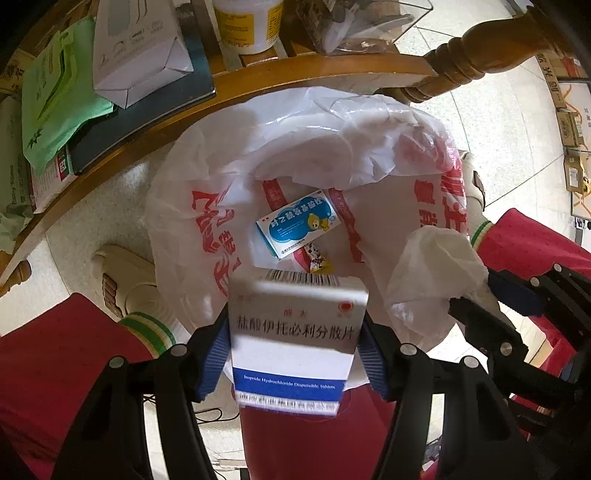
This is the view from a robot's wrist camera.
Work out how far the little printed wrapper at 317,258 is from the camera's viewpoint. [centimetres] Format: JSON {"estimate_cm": 33.7}
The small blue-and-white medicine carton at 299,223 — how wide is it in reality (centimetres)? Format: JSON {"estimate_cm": 5.9}
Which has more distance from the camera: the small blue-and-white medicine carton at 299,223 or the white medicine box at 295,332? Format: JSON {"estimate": "small blue-and-white medicine carton"}
